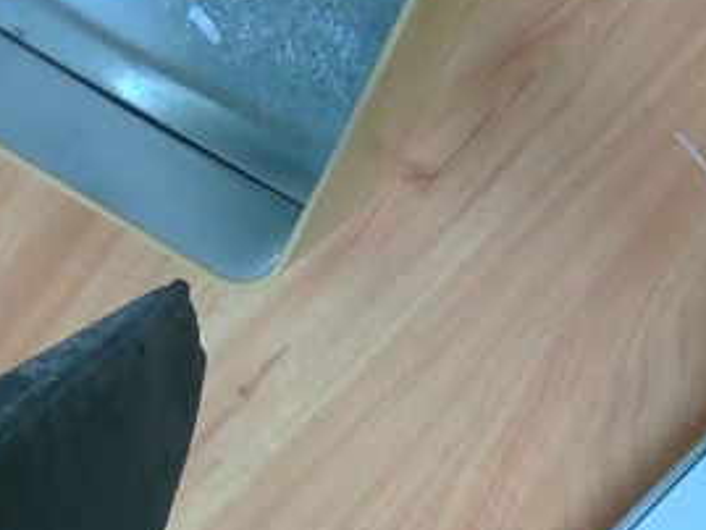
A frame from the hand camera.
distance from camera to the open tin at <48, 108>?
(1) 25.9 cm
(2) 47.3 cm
(1) 25.9 cm
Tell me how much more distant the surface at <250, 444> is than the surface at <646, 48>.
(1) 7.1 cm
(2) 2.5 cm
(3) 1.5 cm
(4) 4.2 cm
(1) 7.1 cm
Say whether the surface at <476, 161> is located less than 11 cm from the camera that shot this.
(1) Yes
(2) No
(2) No
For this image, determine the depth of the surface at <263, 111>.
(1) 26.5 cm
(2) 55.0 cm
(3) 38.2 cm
(1) 26.5 cm
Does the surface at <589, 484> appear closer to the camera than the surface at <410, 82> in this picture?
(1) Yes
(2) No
(2) No
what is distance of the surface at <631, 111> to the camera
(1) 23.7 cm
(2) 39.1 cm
(1) 23.7 cm
